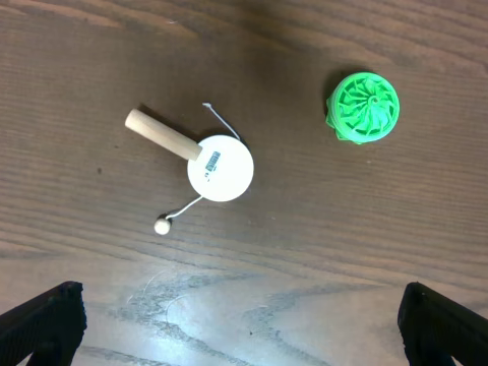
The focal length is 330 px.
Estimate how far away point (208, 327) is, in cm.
25.8
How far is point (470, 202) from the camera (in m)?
0.271
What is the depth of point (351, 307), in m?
0.264
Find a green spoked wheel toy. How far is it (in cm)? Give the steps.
Location: (362, 102)
Edges: (327, 108), (399, 108)
Size in pixels = 399 - 327 = 72 px
True size ≈ 5.2 cm
Depth = focal length * true size / size in pixels = 330 * 5.2 / 72 = 23.8 cm
